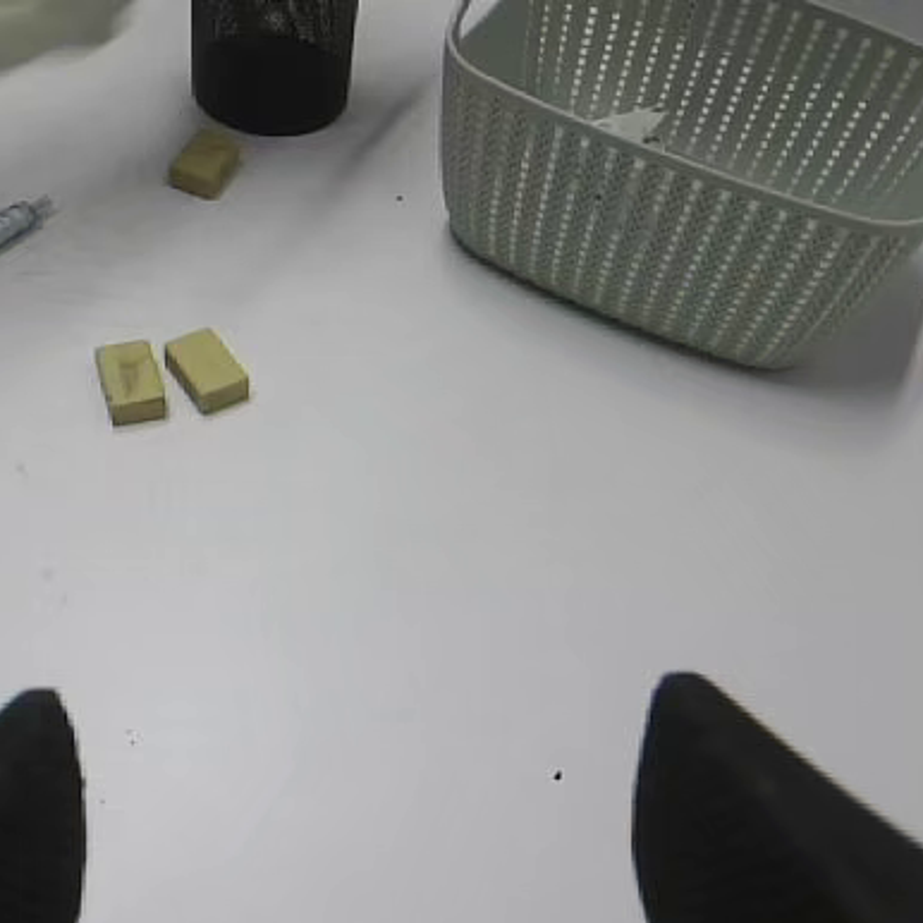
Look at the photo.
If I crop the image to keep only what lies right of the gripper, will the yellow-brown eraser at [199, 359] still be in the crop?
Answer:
No
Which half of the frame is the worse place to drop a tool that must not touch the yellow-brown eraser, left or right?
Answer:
Left
